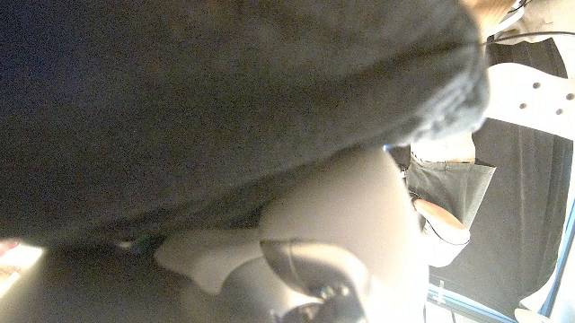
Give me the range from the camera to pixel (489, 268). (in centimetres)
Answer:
139.8
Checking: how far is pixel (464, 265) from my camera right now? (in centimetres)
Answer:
148.1
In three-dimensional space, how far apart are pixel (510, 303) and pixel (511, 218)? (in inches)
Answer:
22.1
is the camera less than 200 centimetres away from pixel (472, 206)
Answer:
yes
